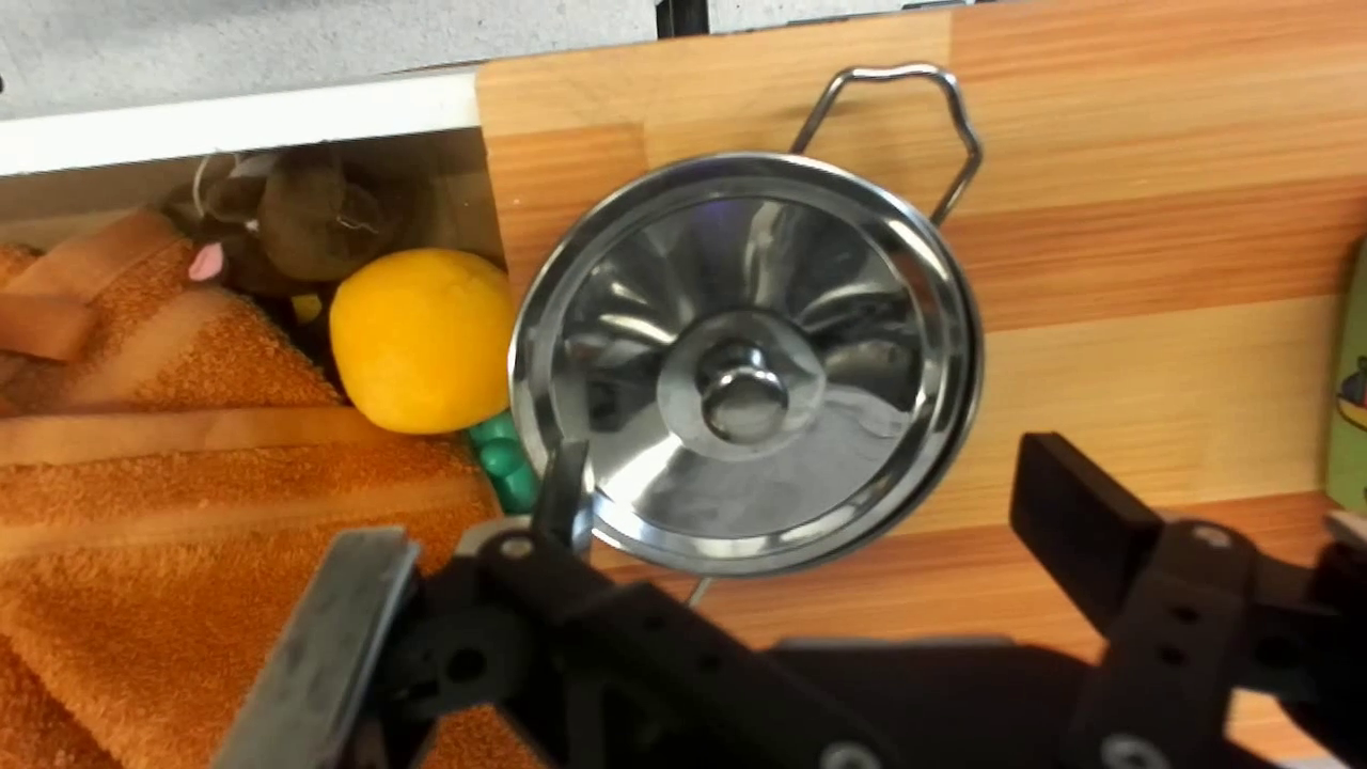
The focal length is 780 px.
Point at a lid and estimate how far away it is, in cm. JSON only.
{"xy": [748, 340], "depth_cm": 16.4}
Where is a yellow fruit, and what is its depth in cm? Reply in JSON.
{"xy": [424, 313], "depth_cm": 23.9}
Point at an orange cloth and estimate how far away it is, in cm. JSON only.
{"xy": [163, 546], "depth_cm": 22.1}
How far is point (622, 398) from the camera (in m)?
0.172
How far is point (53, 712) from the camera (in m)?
0.211
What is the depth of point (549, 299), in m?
0.166
